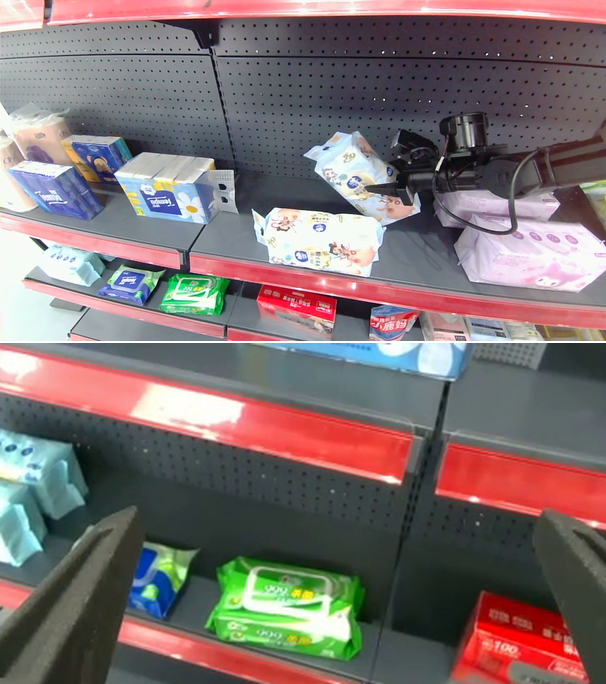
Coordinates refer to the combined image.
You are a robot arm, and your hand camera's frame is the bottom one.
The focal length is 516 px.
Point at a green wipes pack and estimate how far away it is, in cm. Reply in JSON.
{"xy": [284, 605], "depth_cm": 65.4}
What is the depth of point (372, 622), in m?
0.73
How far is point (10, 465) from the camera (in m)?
0.72
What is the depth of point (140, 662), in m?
1.02
